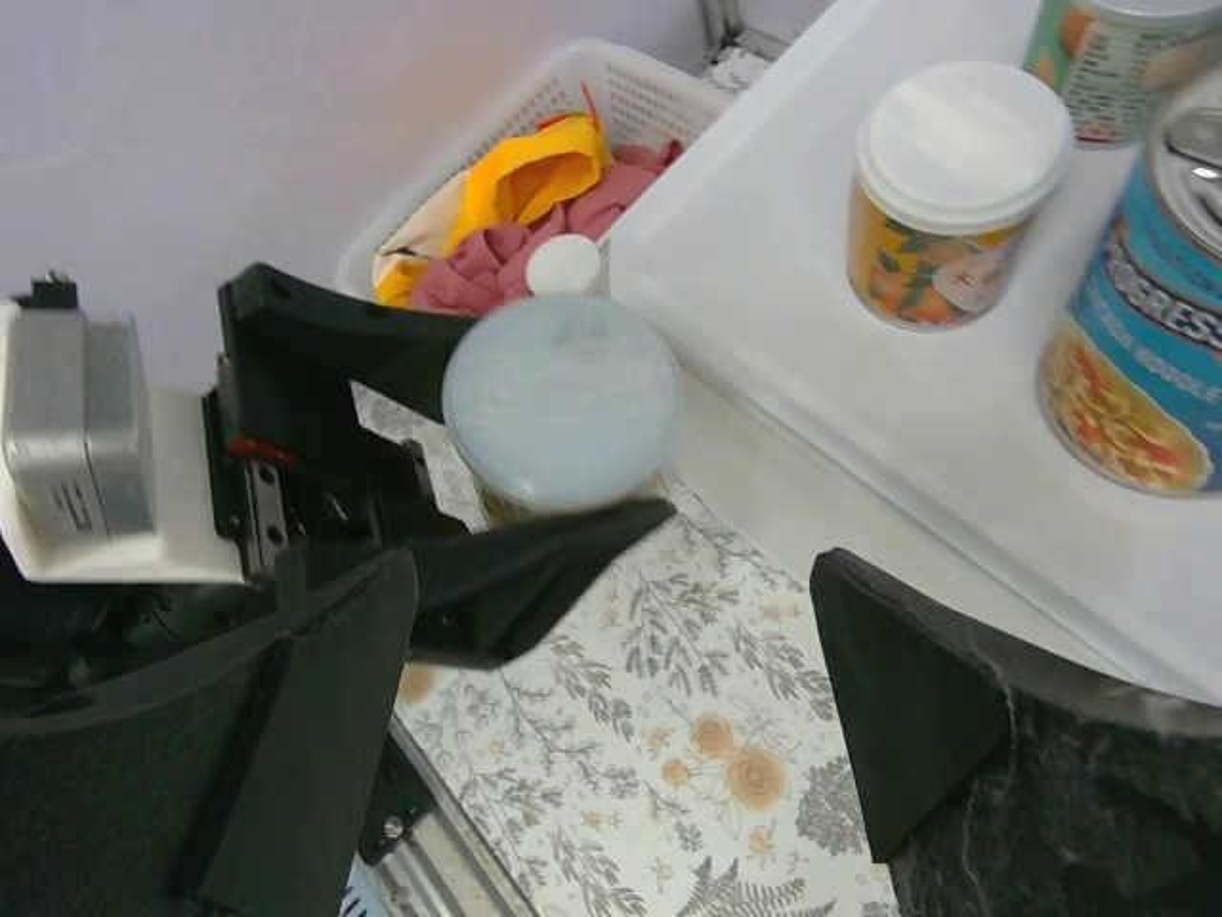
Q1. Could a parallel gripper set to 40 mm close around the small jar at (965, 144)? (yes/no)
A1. No.

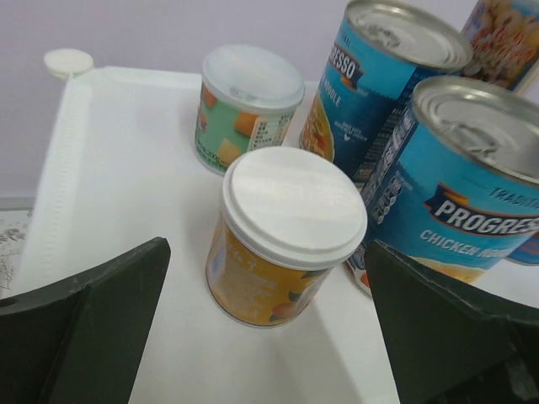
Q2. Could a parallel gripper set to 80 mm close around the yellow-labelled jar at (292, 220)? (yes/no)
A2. Yes.

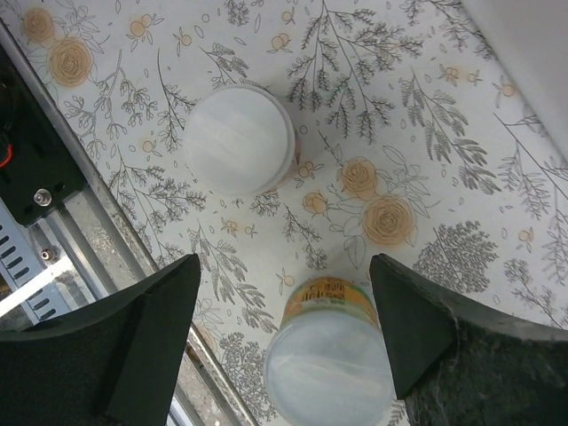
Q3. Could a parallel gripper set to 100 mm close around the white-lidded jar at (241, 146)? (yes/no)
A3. Yes.

